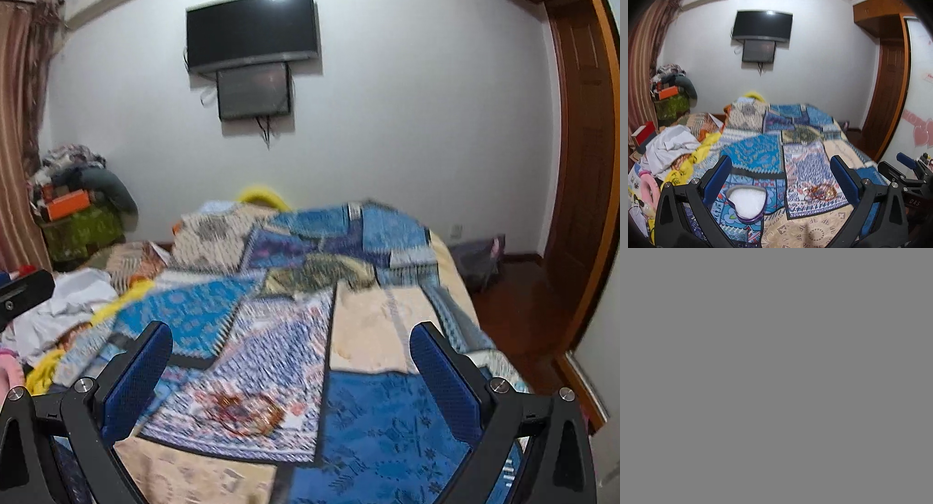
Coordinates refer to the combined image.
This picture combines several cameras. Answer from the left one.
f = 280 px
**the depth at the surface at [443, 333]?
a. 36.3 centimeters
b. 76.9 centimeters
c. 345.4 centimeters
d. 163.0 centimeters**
a. 36.3 centimeters

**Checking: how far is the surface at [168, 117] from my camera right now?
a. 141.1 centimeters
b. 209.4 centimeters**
a. 141.1 centimeters

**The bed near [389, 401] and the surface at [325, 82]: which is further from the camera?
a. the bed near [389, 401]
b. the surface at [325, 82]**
b. the surface at [325, 82]

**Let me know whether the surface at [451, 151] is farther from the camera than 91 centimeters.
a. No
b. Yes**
b. Yes

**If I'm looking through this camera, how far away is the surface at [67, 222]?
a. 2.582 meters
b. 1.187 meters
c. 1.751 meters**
b. 1.187 meters

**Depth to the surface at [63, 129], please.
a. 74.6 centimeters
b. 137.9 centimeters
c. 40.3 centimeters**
b. 137.9 centimeters

